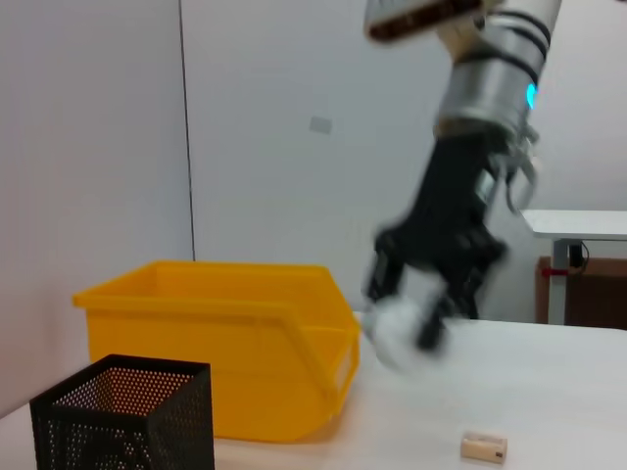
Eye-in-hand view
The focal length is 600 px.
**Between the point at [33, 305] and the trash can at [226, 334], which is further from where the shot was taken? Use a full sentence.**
Comparing how far the trash can at [226, 334] and the point at [33, 305] are from the camera, the farther is the point at [33, 305].

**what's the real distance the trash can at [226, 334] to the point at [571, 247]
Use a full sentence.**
The direct distance between the trash can at [226, 334] and the point at [571, 247] works out to 194.4 cm.

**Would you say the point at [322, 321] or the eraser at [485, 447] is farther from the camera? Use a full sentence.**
Between the point at [322, 321] and the eraser at [485, 447], the one lying at greater depth is the point at [322, 321].

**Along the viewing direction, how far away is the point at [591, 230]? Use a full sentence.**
The estimated depth of the point at [591, 230] from the camera is 187.2 cm.

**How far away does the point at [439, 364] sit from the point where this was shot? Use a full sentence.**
The point at [439, 364] has a depth from the camera of 64.0 cm.

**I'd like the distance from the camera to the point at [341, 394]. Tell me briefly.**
The depth of the point at [341, 394] is 48.2 cm.

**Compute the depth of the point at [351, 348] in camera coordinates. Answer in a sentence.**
The distance between the camera and the point at [351, 348] comes out to 54.7 cm.

